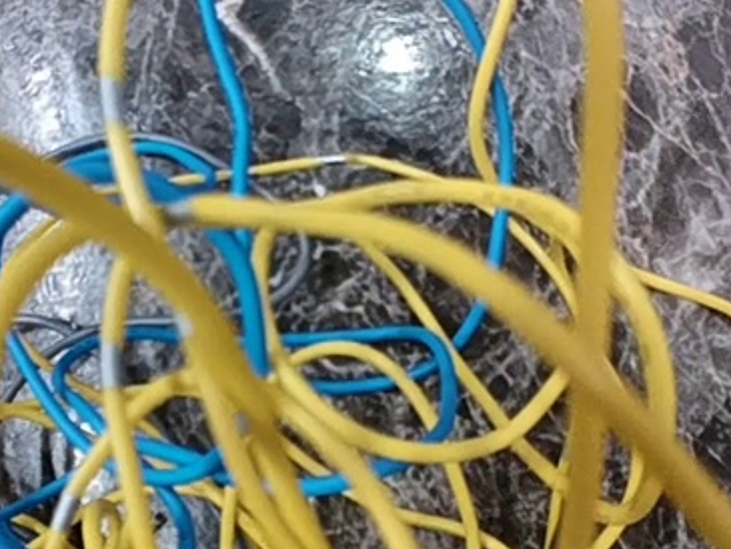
> is the camera less than 23 centimetres away from the surface at (159,125)
1. Yes 2. No
1
> Could you work out the distance between the surface at (365,171) and the surface at (503,255)?
1. 2.5 centimetres 2. 4.7 centimetres
1
> Need depth of the surface at (313,325) from the camera.
1. 10.3 centimetres 2. 6.8 centimetres
1
> If I'm looking through this camera, how far away is the surface at (365,171)?
1. 30.2 centimetres 2. 10.6 centimetres 3. 6.3 centimetres 4. 17.9 centimetres
2
> How far is the surface at (511,363) from where the picture was taken?
1. 10.0 centimetres 2. 19.6 centimetres
1
> Tell me the distance from the camera to the surface at (481,449).
1. 1.7 centimetres 2. 5.1 centimetres 3. 2.9 centimetres 4. 8.8 centimetres
4
